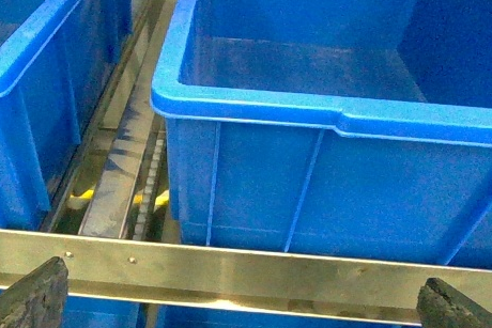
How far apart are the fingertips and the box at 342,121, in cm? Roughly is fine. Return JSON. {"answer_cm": 18}
